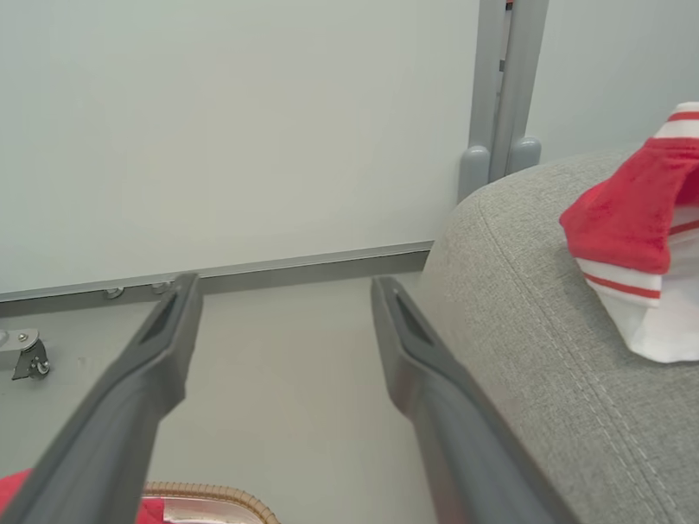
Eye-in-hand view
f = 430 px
**Depth to the pale wall panel located at [150, 116], please.**
The pale wall panel located at [150, 116] is at a depth of 531 mm.

**The seat located at [582, 393] or the surface at [400, 205]: which one is farther away from the camera?**
Between the seat located at [582, 393] and the surface at [400, 205], the one lying at greater depth is the surface at [400, 205].

**Find the distance between the surface at [259, 86] and the camera.**
The scene depth at the surface at [259, 86] is 530 mm.

**Which is at a greater distance from the camera, the surface at [19, 29] or the surface at [131, 209]?**
Of the surface at [19, 29] and the surface at [131, 209], the camera is farther from the surface at [131, 209].

**Could you work out the distance between the seat located at [582, 393] and the pale wall panel located at [150, 116]?**
Measured point to point, the seat located at [582, 393] and the pale wall panel located at [150, 116] are 550 mm apart.

